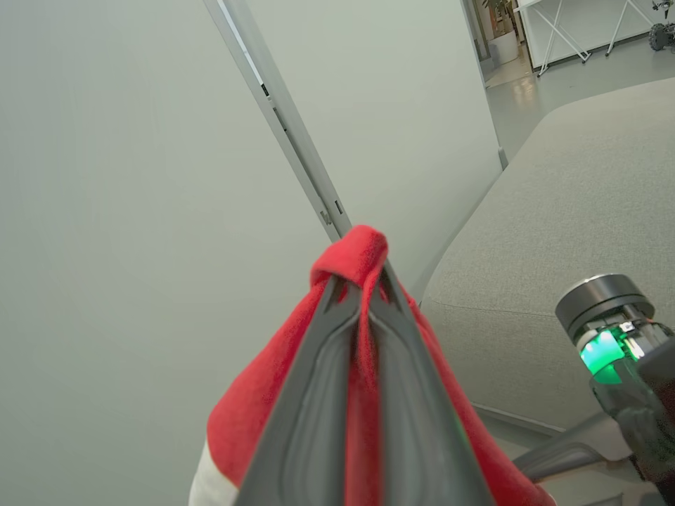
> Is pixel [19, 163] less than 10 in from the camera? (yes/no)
no
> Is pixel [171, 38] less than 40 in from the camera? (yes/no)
yes
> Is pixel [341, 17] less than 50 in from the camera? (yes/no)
yes
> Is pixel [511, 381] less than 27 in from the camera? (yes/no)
yes
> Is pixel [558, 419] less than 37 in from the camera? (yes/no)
yes
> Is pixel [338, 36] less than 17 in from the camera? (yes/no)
no
